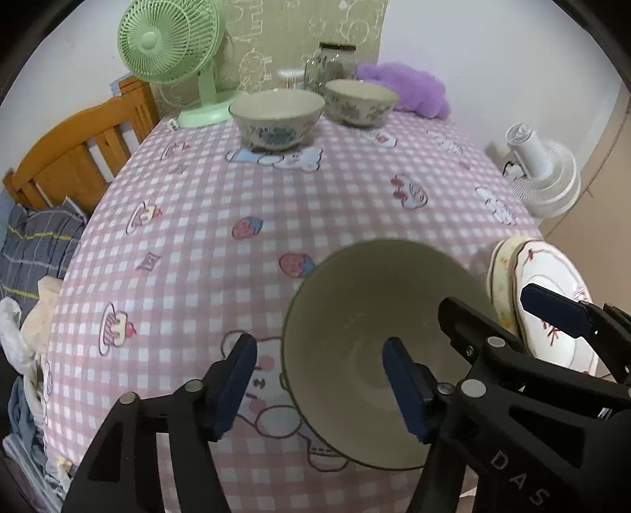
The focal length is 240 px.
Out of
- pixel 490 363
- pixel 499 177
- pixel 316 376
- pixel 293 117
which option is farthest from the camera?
pixel 499 177

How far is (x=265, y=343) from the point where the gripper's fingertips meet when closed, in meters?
0.060

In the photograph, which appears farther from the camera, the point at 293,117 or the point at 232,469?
the point at 293,117

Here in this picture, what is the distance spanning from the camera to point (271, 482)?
12.0 cm

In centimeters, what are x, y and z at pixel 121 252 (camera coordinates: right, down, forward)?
(-22.1, -2.6, 20.5)

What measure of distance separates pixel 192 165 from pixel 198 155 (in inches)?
1.09

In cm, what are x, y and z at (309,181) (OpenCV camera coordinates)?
(-1.0, -10.8, 26.5)

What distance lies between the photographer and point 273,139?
251mm

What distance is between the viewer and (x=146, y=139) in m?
0.334

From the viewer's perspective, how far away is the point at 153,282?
191mm

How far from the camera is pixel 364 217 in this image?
0.240m

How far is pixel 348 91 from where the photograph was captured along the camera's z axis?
0.333 meters

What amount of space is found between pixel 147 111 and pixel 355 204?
1.878ft

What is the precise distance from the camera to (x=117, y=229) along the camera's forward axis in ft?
0.725

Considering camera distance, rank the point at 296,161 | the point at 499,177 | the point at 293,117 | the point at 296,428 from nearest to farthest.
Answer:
the point at 296,428 < the point at 293,117 < the point at 296,161 < the point at 499,177

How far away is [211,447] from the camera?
0.130 meters

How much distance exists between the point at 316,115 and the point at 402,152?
0.486 feet

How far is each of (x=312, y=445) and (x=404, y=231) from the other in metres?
0.209

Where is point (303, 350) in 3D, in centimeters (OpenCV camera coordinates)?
(-0.7, 3.4, 10.8)

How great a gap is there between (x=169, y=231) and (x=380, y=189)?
0.242 m

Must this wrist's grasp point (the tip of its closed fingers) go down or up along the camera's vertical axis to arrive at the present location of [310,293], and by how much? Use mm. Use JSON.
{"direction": "up", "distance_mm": 26}

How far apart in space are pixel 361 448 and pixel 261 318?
0.406 ft

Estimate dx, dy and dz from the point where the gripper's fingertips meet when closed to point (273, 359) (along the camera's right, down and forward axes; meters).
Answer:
(-0.032, 0.026, 0.037)

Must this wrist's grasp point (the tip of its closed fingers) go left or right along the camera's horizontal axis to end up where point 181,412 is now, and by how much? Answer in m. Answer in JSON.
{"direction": "left", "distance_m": 0.041}

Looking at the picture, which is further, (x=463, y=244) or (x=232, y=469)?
(x=463, y=244)

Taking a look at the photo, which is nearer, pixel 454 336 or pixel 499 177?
pixel 454 336

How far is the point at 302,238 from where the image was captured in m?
0.222
